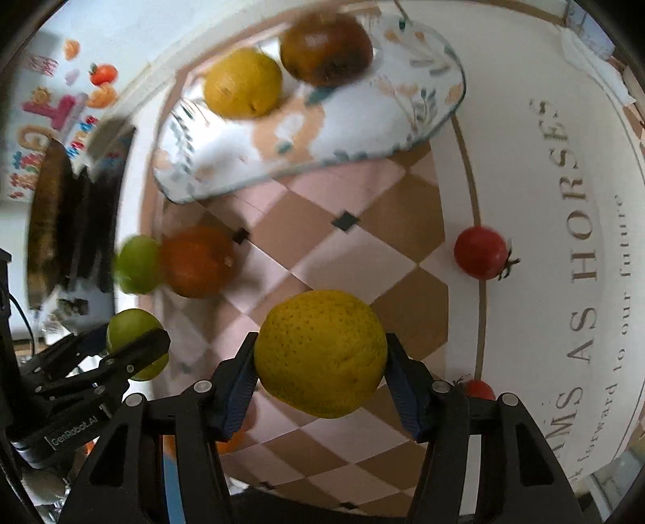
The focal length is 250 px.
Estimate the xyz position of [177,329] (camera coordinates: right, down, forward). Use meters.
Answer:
(-0.142, 0.055, 0.213)

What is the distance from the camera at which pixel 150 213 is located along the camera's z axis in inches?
9.29

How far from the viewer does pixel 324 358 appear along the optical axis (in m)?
0.082

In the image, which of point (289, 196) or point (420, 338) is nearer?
point (420, 338)

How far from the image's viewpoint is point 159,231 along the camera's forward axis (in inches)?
8.92

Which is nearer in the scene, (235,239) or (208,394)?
(208,394)

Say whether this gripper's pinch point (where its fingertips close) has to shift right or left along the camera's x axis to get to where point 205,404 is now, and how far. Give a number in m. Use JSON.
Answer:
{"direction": "left", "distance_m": 0.038}

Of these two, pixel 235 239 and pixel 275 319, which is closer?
pixel 275 319

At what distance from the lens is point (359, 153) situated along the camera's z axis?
0.127 meters

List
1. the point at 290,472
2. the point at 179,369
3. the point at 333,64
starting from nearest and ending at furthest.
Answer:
the point at 333,64, the point at 290,472, the point at 179,369

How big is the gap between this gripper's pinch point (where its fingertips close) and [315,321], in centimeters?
4.7

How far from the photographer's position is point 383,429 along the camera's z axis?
143mm

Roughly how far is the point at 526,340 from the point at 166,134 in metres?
0.358

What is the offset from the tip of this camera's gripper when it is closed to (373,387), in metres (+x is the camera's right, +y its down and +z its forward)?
(0.020, 0.009, -0.038)

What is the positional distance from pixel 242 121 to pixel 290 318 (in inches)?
7.22

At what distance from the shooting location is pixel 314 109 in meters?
0.156

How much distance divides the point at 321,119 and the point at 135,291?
220 mm

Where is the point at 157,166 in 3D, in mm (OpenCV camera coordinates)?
(-163, -108, 193)

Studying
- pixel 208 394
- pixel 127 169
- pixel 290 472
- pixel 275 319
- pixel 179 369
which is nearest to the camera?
pixel 208 394

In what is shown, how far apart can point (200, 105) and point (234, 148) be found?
9.3 centimetres

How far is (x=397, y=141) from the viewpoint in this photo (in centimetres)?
12.3

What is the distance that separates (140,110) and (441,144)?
48.2cm

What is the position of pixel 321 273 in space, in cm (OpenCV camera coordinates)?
(0.0, 0.0, 16.1)

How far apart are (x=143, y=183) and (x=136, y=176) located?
3.3 centimetres

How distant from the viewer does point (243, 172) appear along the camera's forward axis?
170 mm

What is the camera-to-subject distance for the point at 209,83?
12.5 cm

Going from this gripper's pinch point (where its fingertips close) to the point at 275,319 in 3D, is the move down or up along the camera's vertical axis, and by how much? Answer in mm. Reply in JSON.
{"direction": "up", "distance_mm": 19}
